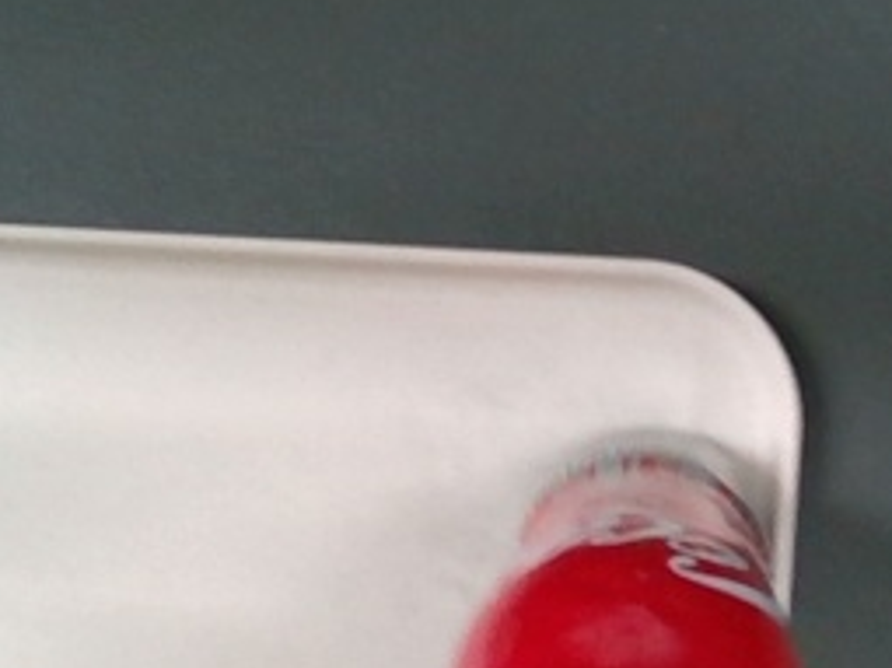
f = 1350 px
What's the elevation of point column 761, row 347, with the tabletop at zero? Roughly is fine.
Approx. 0 mm

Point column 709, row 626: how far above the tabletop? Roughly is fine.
Approx. 130 mm

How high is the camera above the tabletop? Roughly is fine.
Approx. 302 mm

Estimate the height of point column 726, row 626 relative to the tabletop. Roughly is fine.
Approx. 128 mm

